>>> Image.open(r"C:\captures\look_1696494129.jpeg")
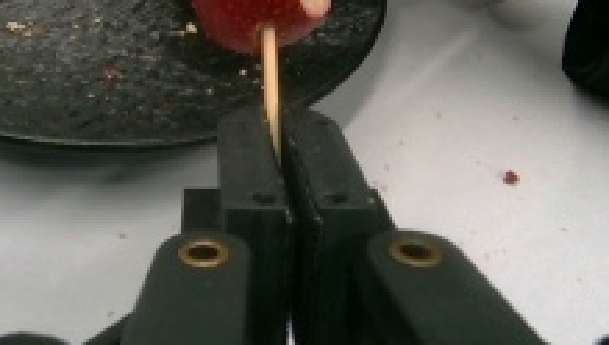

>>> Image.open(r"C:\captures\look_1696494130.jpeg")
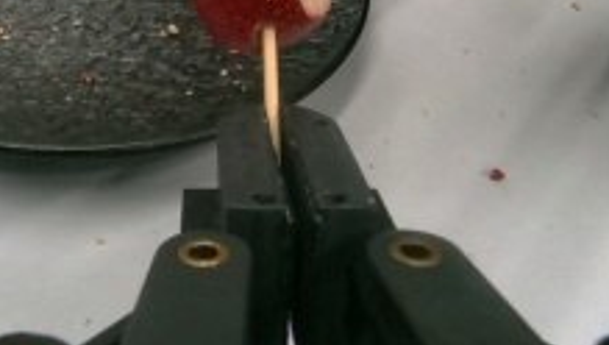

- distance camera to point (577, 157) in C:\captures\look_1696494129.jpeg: 22.8 cm.
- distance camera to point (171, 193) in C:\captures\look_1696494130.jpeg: 17.9 cm.
